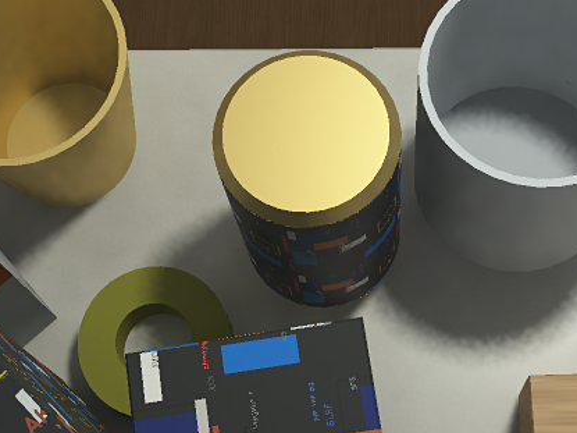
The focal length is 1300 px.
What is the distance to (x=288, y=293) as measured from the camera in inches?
21.29

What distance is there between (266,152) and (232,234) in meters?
0.125

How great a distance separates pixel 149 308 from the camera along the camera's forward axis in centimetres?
54.9

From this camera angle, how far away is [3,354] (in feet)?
1.265

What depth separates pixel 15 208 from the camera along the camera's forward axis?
58.1cm

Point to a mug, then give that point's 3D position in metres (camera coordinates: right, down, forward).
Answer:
(534, 110), at (0.107, -0.046, 0.572)

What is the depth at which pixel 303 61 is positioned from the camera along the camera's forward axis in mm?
458

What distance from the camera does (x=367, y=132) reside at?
448 millimetres

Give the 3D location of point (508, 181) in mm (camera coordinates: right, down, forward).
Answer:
(76, -12, 452)

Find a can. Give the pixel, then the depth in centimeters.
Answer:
(313, 174), 44.5 centimeters

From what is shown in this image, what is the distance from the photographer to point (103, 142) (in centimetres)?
51.6

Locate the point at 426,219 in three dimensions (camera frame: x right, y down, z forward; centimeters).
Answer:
(5.9, 0.1, 56.3)

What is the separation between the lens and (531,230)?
499 millimetres
